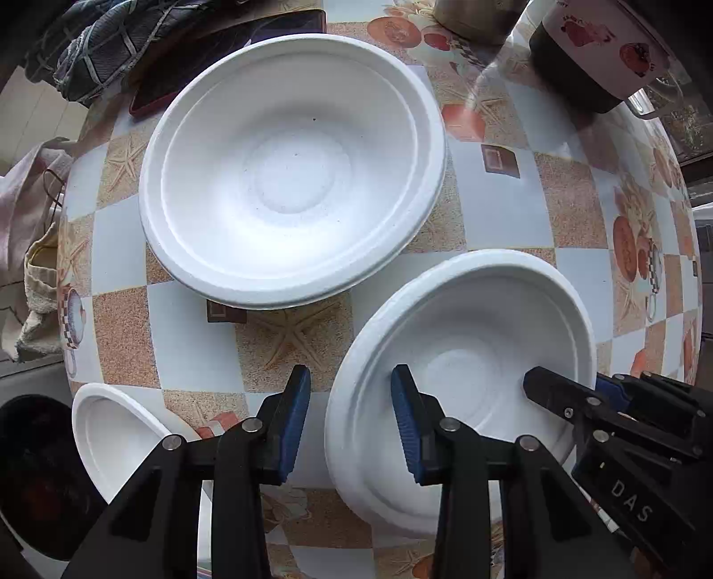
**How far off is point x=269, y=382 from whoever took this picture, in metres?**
0.14 m, roughly.

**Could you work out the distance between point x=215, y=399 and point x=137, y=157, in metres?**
The distance is about 0.18 m.

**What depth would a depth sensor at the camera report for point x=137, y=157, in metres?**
Approximately 0.14 m.

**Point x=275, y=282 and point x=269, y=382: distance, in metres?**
It comes to 0.07 m.

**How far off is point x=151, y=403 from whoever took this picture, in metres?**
It's about 0.14 m away.

